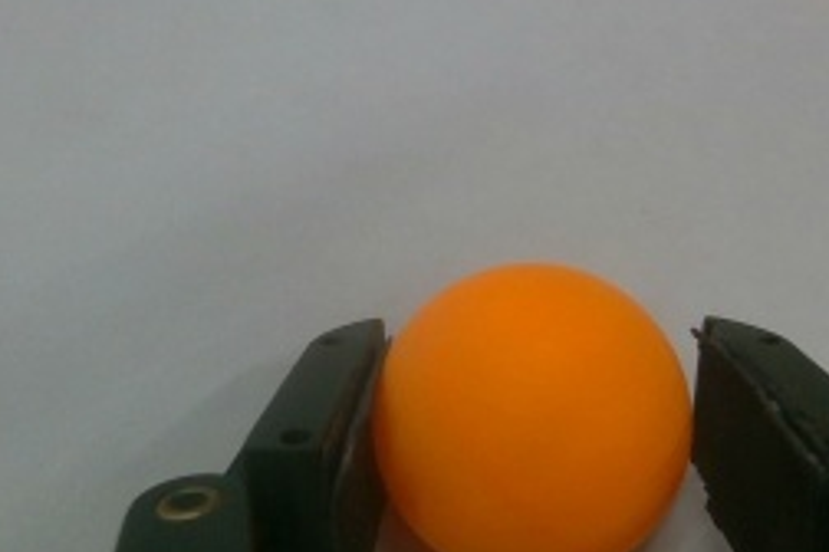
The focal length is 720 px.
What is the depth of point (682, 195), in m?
0.145
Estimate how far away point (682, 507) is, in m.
0.110
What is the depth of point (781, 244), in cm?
14.1
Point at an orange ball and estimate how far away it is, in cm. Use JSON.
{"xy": [534, 422], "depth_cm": 6.9}
